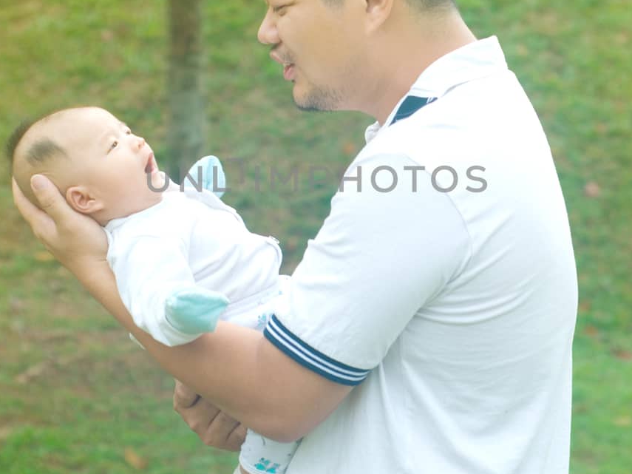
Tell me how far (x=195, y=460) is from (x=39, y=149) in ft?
11.7

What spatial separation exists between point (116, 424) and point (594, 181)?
4203 mm

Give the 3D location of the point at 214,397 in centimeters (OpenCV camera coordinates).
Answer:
(-14, 23, 163)

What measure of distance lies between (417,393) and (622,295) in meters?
6.24

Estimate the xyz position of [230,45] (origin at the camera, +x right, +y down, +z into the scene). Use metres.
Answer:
(-0.73, -1.62, 9.51)

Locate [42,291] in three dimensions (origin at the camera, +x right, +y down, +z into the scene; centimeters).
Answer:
(-181, 36, 749)

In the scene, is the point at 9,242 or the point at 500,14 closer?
the point at 9,242

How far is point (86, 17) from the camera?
32.0 ft

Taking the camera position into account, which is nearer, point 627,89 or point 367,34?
point 367,34

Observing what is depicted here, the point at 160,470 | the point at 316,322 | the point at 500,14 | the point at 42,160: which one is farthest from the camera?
the point at 500,14

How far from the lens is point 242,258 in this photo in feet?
7.05

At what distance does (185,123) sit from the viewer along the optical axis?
640 centimetres

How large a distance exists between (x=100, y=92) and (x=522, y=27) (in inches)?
139

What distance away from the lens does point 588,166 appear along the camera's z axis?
8.40 m

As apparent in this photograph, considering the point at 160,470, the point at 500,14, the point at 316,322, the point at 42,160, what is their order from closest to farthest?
the point at 316,322 < the point at 42,160 < the point at 160,470 < the point at 500,14

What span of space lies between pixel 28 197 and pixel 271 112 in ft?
22.8

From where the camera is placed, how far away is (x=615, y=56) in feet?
30.0

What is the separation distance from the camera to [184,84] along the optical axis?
21.1 feet

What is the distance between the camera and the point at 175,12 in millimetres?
6419

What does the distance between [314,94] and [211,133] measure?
709 centimetres

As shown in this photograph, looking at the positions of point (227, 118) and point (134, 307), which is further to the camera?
point (227, 118)

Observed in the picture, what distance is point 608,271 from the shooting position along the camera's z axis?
7.68 meters

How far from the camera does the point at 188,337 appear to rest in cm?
160
